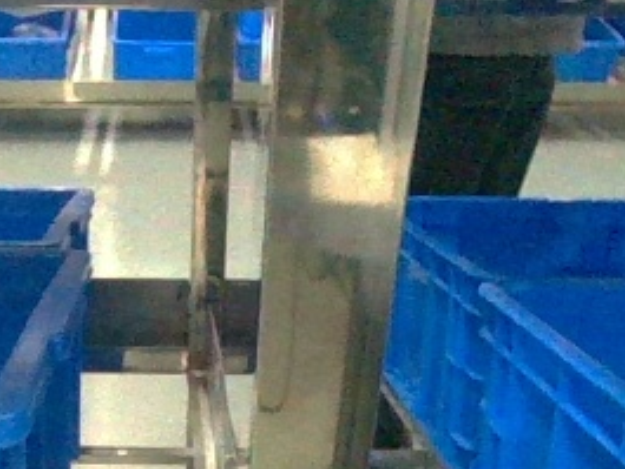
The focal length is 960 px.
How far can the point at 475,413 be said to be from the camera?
2.112 feet

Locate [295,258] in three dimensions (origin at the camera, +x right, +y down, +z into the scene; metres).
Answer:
(-0.005, 0.007, 0.272)

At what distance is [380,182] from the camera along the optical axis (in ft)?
0.874

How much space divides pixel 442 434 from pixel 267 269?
0.449 m

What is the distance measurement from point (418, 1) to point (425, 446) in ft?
1.671

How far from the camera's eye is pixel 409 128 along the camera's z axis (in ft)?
0.873

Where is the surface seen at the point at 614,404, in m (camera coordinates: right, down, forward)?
(0.140, 0.081, 0.462)

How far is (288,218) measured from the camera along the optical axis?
26.7cm

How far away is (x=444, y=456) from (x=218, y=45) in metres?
0.511

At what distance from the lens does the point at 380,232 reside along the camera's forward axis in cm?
27.2

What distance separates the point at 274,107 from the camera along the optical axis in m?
0.256

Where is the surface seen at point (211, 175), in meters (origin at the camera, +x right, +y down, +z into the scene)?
(-0.108, -0.061, 1.023)

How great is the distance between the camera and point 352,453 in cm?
30.2

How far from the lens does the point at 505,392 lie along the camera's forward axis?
59.3 centimetres

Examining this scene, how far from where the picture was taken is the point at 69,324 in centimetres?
54.6

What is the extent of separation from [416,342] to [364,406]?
526mm
